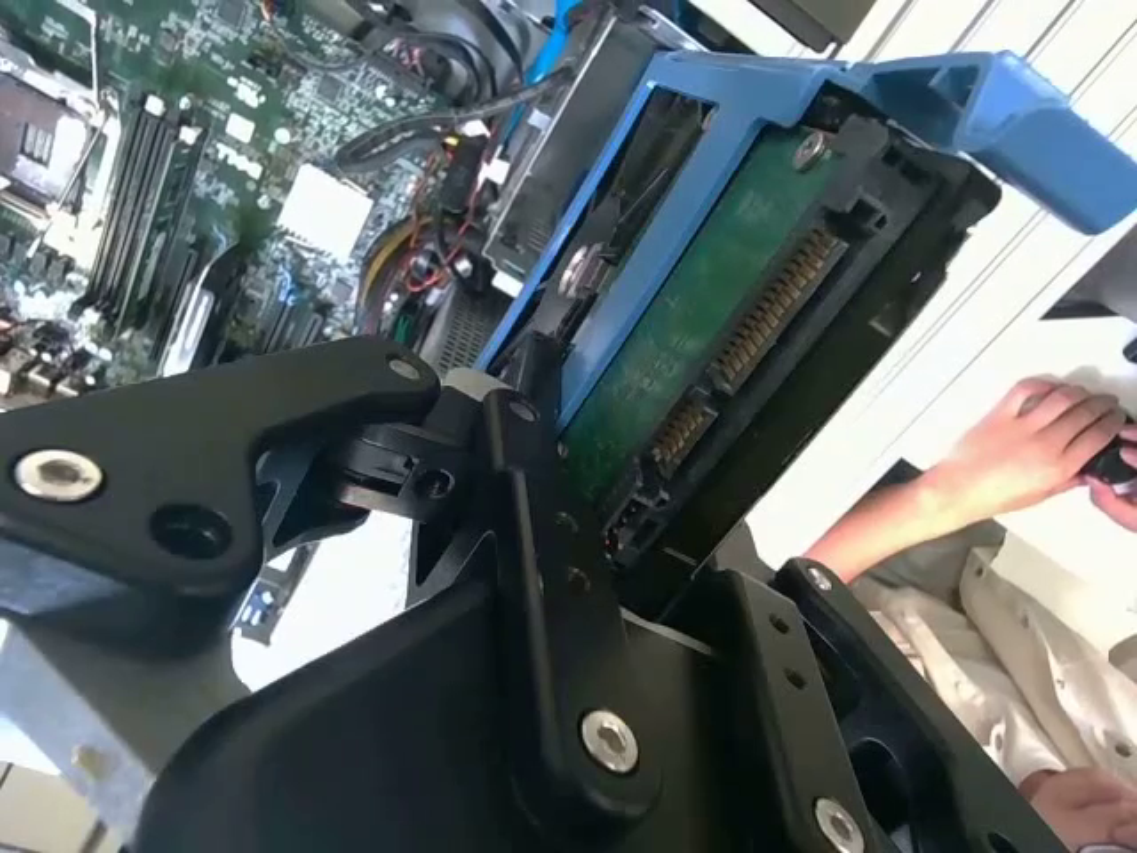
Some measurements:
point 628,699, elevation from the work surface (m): 0.389
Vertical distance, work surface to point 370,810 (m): 0.402
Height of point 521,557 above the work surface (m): 0.373
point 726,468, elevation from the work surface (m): 0.349
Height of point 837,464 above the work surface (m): 0.000
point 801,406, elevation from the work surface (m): 0.350
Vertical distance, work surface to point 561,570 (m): 0.374
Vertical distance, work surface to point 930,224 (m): 0.349
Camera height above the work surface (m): 0.433
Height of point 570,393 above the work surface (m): 0.317
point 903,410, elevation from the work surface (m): 0.000
